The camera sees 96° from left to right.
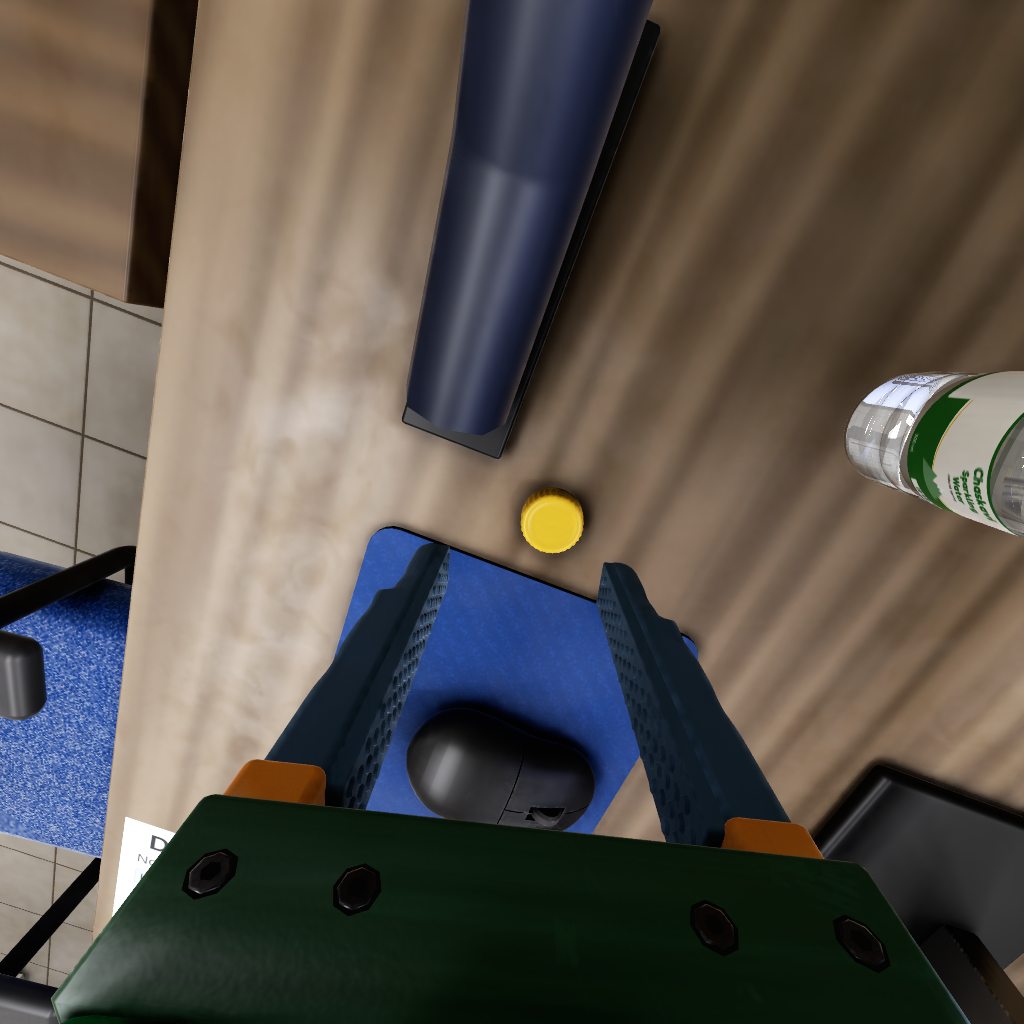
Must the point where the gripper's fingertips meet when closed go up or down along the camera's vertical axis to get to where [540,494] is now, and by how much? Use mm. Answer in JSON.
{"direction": "up", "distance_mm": 31}

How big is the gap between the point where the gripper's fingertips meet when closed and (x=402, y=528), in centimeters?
9.8

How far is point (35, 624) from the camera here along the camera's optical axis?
0.589 metres

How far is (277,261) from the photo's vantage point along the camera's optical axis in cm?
20.6

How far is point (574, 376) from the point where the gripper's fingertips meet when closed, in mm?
100

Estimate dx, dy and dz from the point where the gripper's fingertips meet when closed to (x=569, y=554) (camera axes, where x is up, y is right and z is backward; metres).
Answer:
(0.000, 0.026, -0.074)

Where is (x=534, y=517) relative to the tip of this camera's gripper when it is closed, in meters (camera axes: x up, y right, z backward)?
(0.020, 0.006, -0.055)

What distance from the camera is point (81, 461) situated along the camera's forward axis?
41.30 inches

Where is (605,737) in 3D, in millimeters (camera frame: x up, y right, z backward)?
(-133, 55, -270)

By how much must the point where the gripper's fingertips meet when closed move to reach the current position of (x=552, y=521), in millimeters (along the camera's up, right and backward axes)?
(18, 15, -55)

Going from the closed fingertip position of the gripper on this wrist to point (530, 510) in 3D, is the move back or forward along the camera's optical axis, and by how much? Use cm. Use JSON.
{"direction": "forward", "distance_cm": 5.4}

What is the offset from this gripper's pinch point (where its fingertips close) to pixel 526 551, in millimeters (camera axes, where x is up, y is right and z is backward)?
(2, 3, -75)

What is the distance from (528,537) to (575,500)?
0.030 m

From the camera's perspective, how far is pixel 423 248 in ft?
0.658

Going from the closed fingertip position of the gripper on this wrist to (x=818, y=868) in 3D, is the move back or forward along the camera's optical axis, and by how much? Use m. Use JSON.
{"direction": "back", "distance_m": 0.113}

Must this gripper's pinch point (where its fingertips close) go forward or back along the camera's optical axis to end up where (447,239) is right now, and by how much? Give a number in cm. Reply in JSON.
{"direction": "back", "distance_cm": 2.8}

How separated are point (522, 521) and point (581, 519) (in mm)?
29

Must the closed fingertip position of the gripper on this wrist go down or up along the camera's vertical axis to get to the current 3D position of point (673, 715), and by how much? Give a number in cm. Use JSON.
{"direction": "down", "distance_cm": 1.8}

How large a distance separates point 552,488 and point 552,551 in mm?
31

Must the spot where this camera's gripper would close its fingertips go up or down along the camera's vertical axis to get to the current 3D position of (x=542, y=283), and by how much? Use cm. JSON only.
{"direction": "up", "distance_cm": 9.7}
